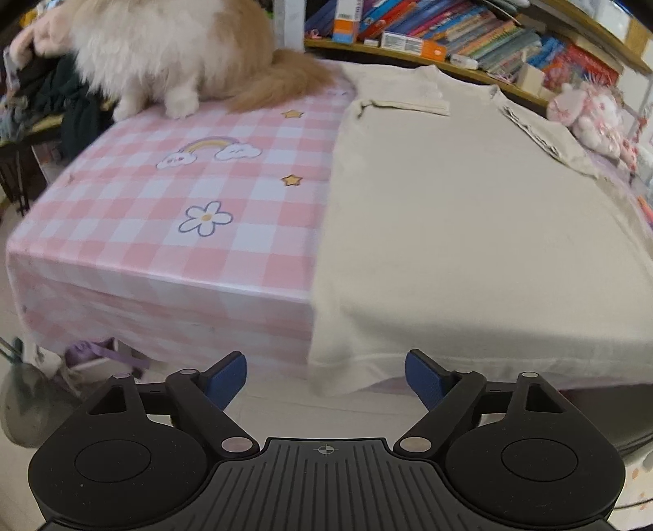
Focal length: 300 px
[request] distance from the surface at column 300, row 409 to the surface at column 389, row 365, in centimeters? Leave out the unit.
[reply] 69.8
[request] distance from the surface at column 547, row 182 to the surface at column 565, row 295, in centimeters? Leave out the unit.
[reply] 19.7
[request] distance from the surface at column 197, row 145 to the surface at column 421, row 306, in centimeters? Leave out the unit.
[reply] 26.4
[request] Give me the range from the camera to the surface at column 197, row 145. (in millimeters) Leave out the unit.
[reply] 273
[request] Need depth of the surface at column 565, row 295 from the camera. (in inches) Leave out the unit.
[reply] 7.6
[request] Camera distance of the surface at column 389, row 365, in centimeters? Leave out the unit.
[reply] 19.2
